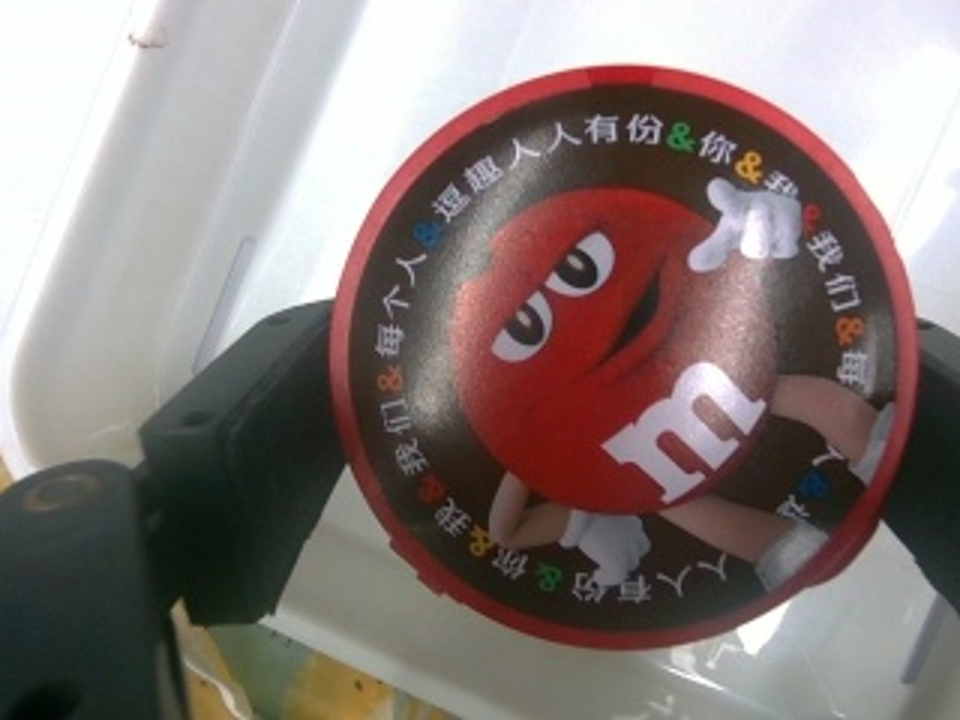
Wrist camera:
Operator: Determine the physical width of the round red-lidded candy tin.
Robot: 64 mm.
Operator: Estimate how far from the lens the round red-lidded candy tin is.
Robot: 72 mm.
